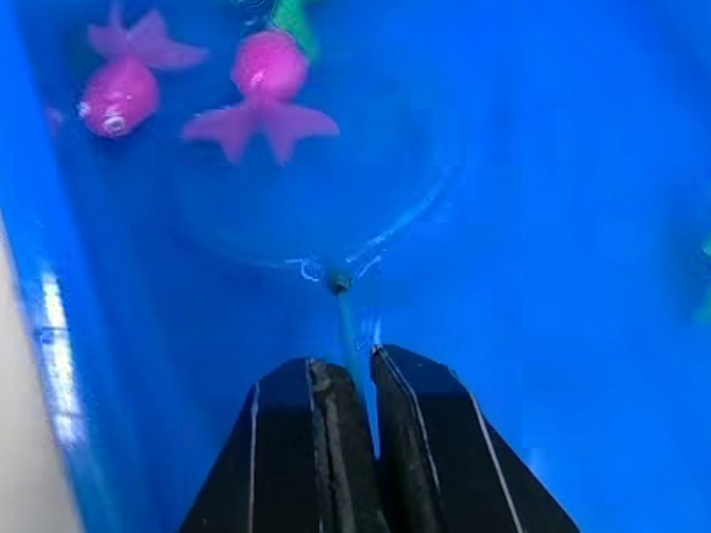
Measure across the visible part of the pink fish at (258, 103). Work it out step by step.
True size ≈ 3.2 cm
Endpoints: (194, 138), (306, 79)
Size in the image = sqrt((306 - 194)^2 + (138 - 79)^2) = 127 px
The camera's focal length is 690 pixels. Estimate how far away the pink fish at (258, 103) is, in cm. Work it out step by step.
Distance from the camera = focal length * true size / size in the image = 690 * 3.2 / 127 = 17.4 cm
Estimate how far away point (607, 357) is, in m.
0.153
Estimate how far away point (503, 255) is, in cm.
16.3
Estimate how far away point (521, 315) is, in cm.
15.7
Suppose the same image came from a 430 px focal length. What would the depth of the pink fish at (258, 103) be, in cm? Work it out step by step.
Distance from the camera = focal length * true size / size in the image = 430 * 3.2 / 127 = 10.8 cm
